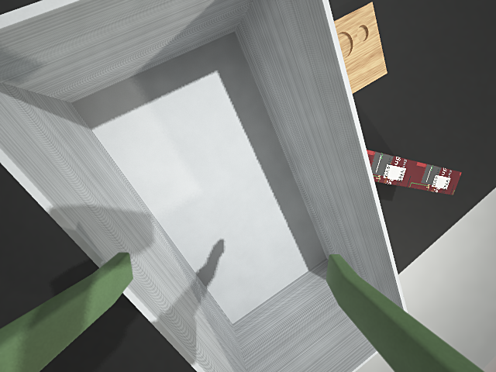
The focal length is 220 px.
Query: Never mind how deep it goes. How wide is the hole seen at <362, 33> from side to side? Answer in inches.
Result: 0.7
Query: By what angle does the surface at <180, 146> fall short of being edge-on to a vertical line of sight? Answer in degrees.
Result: 90
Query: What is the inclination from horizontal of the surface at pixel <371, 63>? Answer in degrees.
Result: 0
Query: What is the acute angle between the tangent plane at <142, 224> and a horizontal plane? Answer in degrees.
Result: 90
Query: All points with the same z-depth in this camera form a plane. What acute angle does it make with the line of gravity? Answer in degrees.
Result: 67
